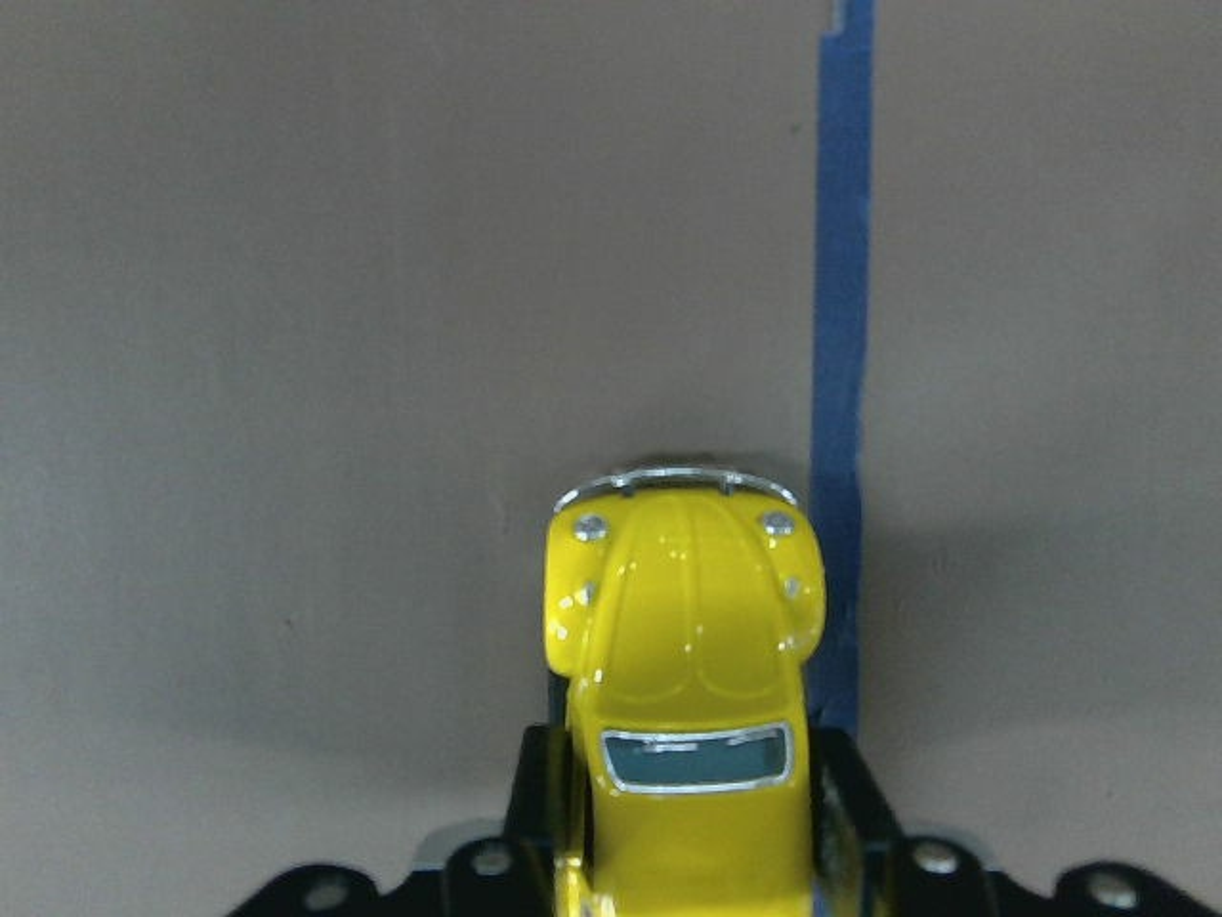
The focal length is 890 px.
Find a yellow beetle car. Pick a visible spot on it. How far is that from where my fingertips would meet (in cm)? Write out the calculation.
Where the fingertips would meet: pixel (684, 779), depth ≈ 16.0 cm
Yellow beetle car: pixel (684, 572), depth ≈ 14.0 cm
Ahead = object depth − fingertip depth = 14.0 − 16.0 = -2.0 cm
Right of the fingertips ≈ -0.2 cm
Down from the fingertips ≈ -4.0 cm
Total distance = √(ahead² + right² + down²) = √((-2.0)² + (-0.2)² + (-4.0)²) = 4.5 cm
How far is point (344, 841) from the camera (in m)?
0.169
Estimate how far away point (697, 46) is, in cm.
15.5
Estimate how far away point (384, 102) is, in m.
0.153
